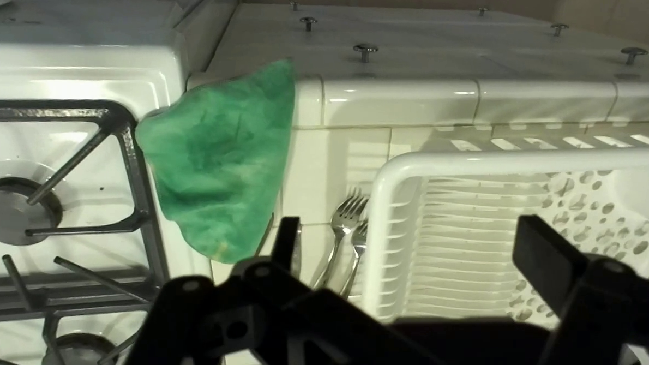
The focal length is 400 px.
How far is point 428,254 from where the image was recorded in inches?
18.34

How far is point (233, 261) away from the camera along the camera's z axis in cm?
43.2

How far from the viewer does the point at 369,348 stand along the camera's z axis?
0.08 m

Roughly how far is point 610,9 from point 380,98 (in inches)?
55.68

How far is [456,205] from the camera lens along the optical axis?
0.44 m

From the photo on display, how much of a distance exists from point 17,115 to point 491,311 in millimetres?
554

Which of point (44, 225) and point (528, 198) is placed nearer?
point (44, 225)

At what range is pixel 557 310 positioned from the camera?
0.13 meters

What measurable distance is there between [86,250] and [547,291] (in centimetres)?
47.7

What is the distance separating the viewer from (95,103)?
0.35 metres

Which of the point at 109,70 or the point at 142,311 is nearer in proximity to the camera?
the point at 109,70

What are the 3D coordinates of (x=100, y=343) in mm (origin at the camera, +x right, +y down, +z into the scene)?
(-279, 201, 508)

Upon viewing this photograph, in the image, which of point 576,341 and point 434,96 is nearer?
point 576,341

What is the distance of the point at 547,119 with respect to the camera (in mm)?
421

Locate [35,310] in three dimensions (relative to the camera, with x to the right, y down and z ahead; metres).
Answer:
(-0.310, 0.137, 0.439)

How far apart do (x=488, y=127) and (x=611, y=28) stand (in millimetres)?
1348

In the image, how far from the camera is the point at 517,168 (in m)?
0.30
